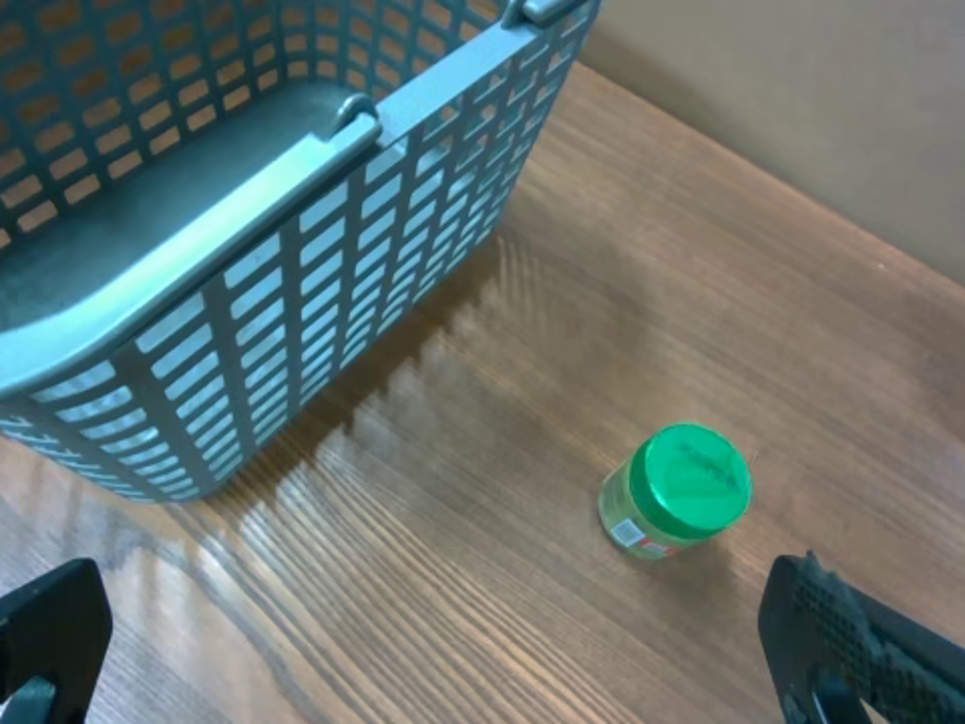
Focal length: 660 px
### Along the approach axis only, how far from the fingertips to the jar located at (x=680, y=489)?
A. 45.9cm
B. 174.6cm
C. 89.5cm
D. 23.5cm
D.

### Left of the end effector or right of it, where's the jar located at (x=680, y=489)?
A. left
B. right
B.

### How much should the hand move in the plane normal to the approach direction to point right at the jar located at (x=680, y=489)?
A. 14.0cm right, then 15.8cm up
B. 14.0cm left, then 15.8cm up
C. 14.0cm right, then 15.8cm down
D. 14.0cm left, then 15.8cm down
C.

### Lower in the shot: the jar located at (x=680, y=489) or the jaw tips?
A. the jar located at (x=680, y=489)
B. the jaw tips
B.

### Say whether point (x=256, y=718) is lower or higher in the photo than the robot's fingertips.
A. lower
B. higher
A.

